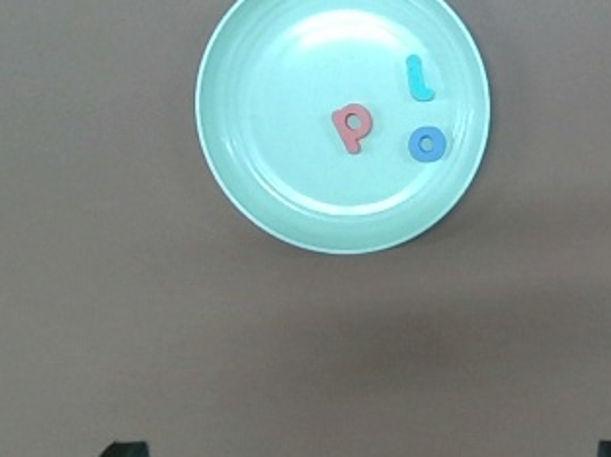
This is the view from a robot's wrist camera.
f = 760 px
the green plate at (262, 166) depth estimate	53.8 cm
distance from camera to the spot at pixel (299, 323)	56.8 cm
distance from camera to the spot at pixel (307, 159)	53.5 cm
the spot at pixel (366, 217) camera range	52.9 cm
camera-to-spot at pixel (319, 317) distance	56.5 cm
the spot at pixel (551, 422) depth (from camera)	55.2 cm
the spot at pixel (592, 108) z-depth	49.7 cm
